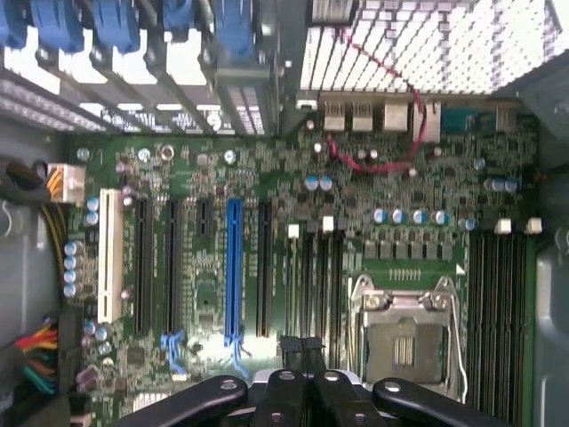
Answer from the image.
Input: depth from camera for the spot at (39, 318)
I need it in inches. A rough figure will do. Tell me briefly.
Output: I'd estimate 9 inches.
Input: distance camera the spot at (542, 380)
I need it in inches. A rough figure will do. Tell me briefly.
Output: 9 inches or so.
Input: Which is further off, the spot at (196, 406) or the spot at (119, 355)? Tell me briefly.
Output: The spot at (119, 355) is farther.
